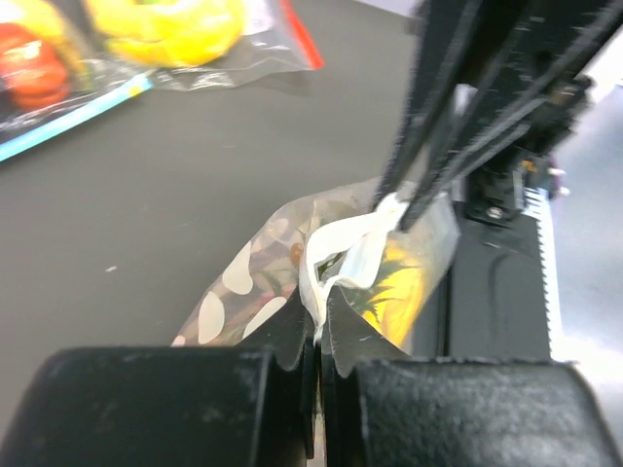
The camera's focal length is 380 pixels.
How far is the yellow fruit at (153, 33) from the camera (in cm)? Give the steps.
Actual size ~ 15.1 cm
Endpoints: (104, 33), (240, 33)
Size in the image = 240 - 104 = 136 px
Depth = focal length * actual size / size in the image = 380 * 15.1 / 136 = 42.2 cm
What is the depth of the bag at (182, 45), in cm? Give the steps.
Actual size ~ 24.3 cm
Endpoints: (104, 45), (313, 45)
Size in the image = 313 - 104 = 209 px
Depth = focal length * actual size / size in the image = 380 * 24.3 / 209 = 44.2 cm
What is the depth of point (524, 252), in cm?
45.0
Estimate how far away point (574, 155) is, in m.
0.548
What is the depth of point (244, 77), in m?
0.476
